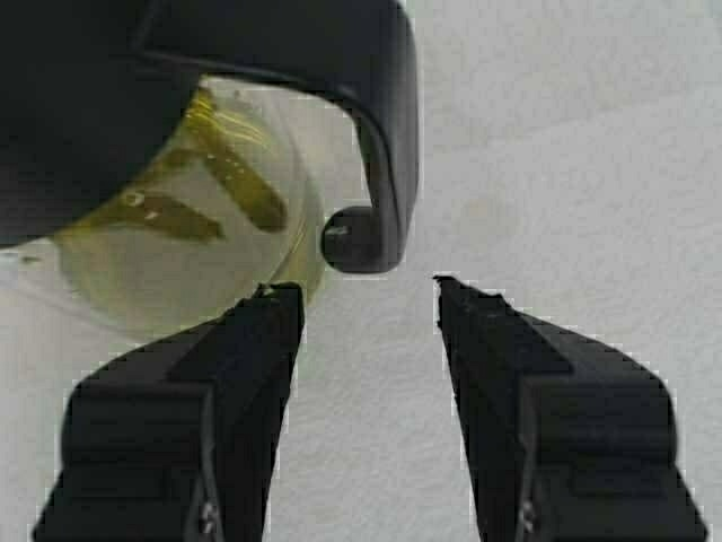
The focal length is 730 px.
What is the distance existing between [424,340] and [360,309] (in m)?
0.023

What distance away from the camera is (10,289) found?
0.227m

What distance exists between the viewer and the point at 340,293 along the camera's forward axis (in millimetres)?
233

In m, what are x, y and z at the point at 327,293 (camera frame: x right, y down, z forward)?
(-0.021, 0.013, 0.234)

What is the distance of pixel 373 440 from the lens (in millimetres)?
224

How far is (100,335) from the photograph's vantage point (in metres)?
0.231

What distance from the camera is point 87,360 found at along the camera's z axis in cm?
22.9

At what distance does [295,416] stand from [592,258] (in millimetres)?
106

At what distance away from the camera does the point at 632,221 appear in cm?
22.9

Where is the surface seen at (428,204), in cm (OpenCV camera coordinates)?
(1.1, -1.6, 23.7)

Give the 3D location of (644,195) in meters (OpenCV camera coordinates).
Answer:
(0.080, -0.018, 0.230)

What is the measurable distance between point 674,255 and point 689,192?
0.022 m

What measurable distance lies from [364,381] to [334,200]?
0.060m

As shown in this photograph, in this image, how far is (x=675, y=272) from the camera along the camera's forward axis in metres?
0.224

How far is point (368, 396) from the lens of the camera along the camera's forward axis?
0.742 ft

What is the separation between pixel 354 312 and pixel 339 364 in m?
0.017

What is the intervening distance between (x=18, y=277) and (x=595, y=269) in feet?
0.596

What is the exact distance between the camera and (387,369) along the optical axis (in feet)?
0.747
